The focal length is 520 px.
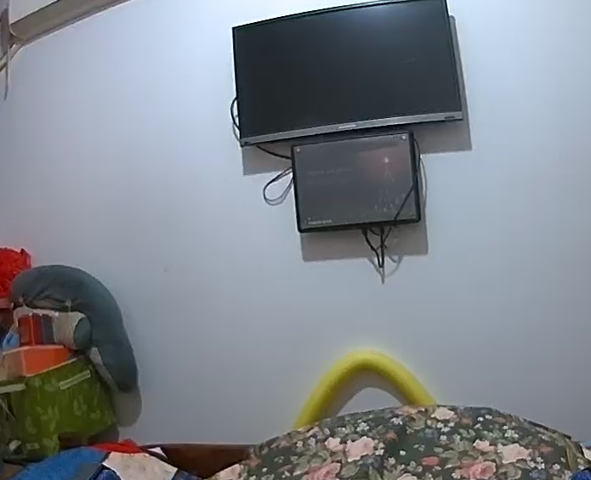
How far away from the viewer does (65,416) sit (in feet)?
5.360

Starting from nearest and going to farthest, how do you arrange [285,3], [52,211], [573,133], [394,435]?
[394,435] → [573,133] → [285,3] → [52,211]

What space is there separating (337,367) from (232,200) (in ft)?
2.223

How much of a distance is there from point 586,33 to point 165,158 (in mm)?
1548

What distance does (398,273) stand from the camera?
5.527 ft

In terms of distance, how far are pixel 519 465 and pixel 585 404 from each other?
1069 mm

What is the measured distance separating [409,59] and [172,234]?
101.6 cm

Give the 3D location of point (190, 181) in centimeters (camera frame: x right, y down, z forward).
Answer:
(-37.6, -21.6, 187.0)

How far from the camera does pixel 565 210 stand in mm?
1539

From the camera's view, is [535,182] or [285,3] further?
[285,3]

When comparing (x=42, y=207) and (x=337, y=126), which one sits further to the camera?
(x=42, y=207)

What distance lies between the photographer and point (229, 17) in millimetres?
1831

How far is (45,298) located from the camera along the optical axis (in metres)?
1.832

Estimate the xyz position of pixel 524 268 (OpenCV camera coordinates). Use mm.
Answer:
(729, 74, 1577)

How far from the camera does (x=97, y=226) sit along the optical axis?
1973mm

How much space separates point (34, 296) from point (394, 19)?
161.8cm

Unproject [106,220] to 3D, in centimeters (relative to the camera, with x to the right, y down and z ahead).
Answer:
(-73.2, -9.3, 196.2)

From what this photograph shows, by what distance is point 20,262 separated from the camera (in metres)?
2.017

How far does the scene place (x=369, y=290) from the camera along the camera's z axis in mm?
1710

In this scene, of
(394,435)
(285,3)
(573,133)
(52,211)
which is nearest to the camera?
(394,435)

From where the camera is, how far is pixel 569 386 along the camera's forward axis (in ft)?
5.050

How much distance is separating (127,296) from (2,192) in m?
0.840

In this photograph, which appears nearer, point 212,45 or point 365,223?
point 365,223
